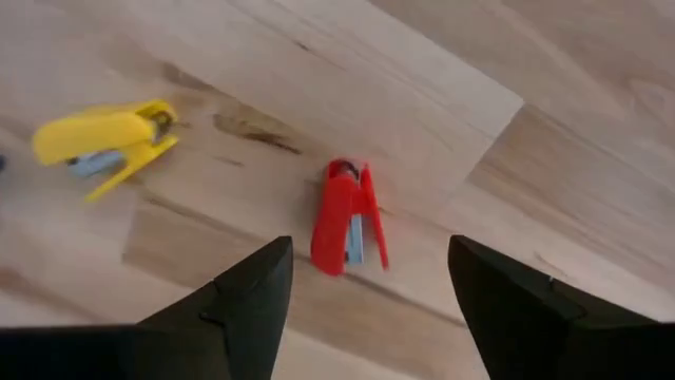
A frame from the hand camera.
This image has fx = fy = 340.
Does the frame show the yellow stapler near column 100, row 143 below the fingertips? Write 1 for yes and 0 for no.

0.

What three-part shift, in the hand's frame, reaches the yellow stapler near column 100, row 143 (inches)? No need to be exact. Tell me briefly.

4 inches left, 1 inch up and 0 inches forward in the hand's frame.

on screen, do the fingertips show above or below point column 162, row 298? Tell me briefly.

In the image, the fingertips are above point column 162, row 298.

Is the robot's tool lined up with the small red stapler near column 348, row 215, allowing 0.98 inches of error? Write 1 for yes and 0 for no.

1

